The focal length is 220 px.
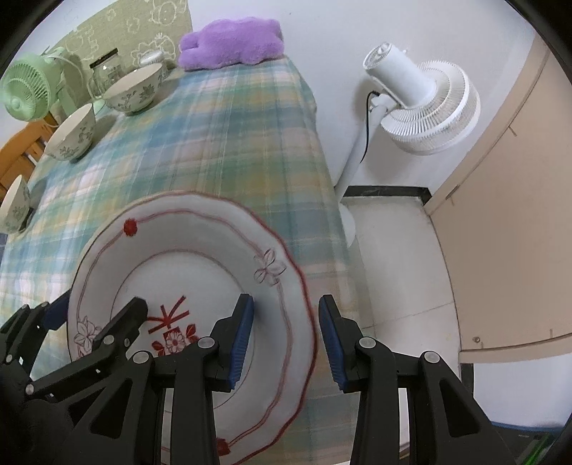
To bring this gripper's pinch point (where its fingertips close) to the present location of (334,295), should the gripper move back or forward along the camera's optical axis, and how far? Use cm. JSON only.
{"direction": "forward", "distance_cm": 4.4}

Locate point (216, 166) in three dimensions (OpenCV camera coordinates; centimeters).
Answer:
(-7.4, -8.6, 22.4)

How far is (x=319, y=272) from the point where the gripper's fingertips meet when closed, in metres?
0.060

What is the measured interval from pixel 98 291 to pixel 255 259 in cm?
12.6

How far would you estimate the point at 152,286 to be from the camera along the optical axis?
0.135 meters

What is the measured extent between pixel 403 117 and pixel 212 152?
1.415ft

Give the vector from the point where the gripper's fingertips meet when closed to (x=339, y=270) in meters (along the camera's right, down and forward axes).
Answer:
(0.045, -0.015, 0.053)

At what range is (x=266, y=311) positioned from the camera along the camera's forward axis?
0.118 m

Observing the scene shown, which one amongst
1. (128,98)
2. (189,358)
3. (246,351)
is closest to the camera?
(189,358)

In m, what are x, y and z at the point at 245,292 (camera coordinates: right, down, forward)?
(-0.024, 0.029, 0.130)

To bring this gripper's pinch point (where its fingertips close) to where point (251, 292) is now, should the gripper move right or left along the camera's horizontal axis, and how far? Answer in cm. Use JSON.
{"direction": "left", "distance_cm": 2.1}

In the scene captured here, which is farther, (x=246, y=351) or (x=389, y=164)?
(x=389, y=164)

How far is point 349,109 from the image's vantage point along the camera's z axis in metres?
0.583

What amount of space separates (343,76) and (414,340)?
105.8 cm

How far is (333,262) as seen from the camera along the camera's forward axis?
185mm

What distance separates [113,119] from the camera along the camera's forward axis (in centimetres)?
28.9

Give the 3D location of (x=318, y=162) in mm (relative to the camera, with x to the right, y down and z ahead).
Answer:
(38, -91, 231)

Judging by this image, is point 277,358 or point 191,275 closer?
point 277,358

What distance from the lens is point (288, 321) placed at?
107 mm

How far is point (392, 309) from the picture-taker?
866 millimetres

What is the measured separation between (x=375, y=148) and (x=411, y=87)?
45.8cm

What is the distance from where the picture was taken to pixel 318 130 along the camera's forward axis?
26.51 inches

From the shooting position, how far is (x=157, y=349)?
0.121 meters

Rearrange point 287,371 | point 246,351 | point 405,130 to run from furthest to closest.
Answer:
point 405,130
point 246,351
point 287,371

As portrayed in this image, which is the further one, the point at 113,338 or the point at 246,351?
the point at 246,351

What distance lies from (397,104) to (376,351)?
0.534 meters

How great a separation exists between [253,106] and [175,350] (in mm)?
312
